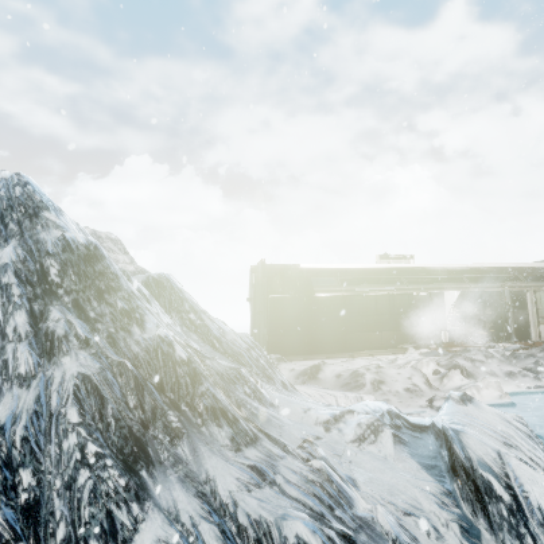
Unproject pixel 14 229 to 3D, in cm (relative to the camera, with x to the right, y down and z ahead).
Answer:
(-378, -65, 687)

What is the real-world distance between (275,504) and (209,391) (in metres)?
1.55

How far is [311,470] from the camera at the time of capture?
5.00 metres

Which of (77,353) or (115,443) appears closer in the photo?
(115,443)

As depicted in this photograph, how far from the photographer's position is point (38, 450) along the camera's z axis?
15.3 feet

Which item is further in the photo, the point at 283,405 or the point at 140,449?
the point at 283,405

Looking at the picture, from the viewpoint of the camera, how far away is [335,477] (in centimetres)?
505

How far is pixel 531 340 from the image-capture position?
21.7 m

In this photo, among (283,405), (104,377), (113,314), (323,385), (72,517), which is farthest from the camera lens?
(323,385)

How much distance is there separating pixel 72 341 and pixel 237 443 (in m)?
2.32

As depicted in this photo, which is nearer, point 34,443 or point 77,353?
point 34,443

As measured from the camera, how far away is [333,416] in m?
6.86

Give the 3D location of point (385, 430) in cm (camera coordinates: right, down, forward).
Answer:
(173, 234, 643)

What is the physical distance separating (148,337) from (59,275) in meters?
1.59

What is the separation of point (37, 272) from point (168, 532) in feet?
12.8

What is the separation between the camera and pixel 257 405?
6.78 metres

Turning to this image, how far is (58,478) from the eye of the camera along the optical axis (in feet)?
14.5

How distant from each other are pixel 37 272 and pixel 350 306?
1588 centimetres

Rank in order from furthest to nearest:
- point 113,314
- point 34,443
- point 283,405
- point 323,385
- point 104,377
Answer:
1. point 323,385
2. point 283,405
3. point 113,314
4. point 104,377
5. point 34,443

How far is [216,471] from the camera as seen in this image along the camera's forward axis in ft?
15.3

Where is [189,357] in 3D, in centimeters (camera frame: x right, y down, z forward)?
(-99, 105, 560)

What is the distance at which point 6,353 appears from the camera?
5.57m

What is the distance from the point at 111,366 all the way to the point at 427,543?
13.3 ft
